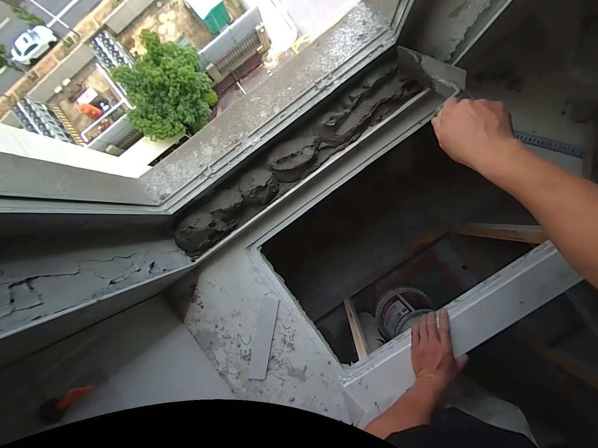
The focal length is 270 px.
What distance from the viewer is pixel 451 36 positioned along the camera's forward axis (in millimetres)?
533

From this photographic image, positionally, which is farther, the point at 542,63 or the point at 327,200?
the point at 327,200

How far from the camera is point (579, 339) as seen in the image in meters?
1.389

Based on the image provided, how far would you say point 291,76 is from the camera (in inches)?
27.74

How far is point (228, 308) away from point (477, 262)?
4.538 ft

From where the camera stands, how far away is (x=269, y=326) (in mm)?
728

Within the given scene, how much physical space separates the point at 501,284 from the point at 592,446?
1.437 m

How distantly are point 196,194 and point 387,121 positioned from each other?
0.503 meters

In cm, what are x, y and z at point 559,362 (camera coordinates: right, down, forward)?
(141.9, 75.7, 146.0)

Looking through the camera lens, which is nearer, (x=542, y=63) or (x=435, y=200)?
(x=542, y=63)

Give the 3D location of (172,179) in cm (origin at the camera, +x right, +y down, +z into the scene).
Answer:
(-35.2, -12.3, 74.5)

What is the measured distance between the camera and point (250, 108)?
2.371ft

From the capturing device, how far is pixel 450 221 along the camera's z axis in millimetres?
1419

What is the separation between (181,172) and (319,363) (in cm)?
64.5

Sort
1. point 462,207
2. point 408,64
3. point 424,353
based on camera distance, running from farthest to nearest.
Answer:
point 462,207, point 424,353, point 408,64

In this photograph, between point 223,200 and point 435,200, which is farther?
point 435,200

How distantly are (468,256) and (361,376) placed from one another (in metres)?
1.130

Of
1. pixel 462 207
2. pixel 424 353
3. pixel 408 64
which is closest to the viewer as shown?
pixel 408 64

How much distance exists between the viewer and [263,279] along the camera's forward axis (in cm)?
72.9

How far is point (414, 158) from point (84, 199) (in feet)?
4.434

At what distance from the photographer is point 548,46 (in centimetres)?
61.1

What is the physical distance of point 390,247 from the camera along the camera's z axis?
1.523 metres

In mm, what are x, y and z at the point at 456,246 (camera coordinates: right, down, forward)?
(910, 129, 1546)
